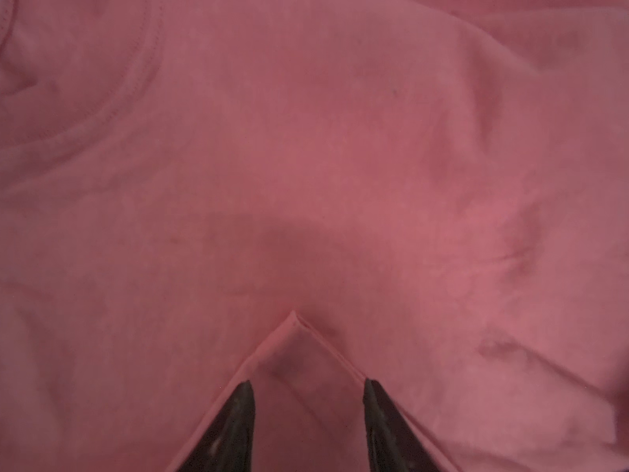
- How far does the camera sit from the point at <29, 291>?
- 4.2 in.
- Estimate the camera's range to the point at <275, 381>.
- 4.2 in.
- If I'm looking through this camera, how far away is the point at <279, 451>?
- 4.1 in.
